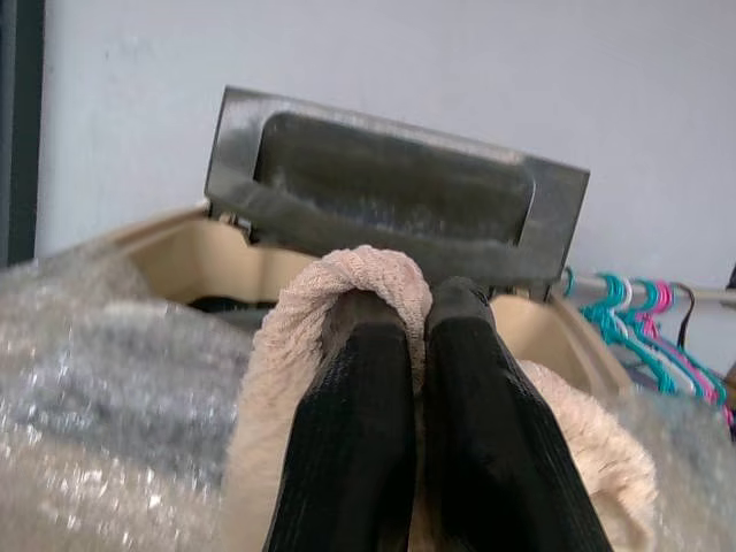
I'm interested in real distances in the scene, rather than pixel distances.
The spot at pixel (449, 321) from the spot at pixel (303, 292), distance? 0.031 m
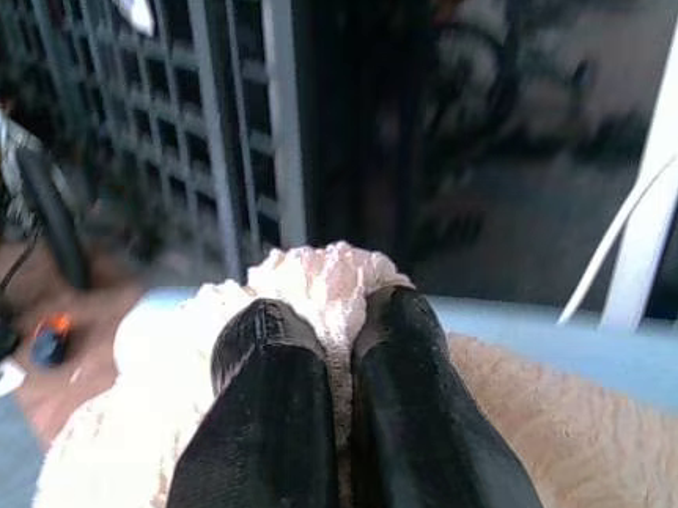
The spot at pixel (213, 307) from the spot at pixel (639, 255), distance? 0.687 m
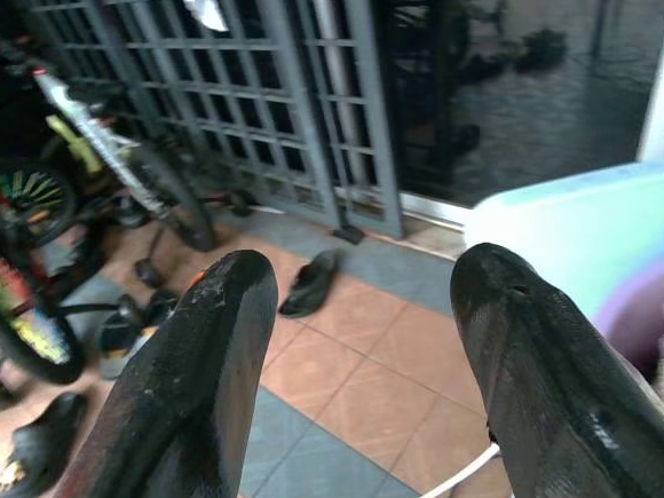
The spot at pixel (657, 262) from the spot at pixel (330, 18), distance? 0.839 m
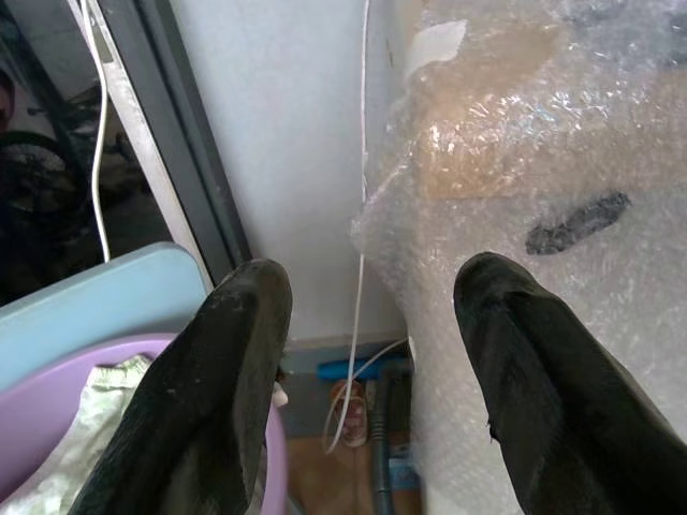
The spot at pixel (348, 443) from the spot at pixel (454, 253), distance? 0.800 m
